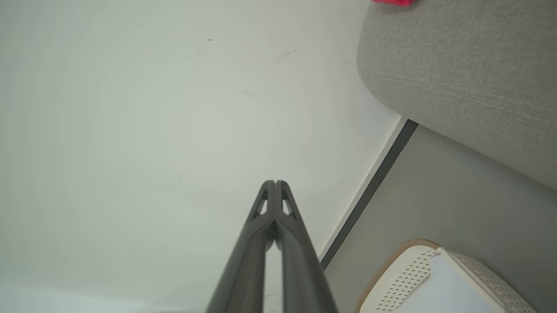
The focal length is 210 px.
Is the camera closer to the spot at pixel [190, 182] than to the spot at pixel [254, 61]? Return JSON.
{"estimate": false}
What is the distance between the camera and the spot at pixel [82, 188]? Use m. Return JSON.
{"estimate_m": 0.587}
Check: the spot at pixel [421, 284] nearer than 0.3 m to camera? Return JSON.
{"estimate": false}
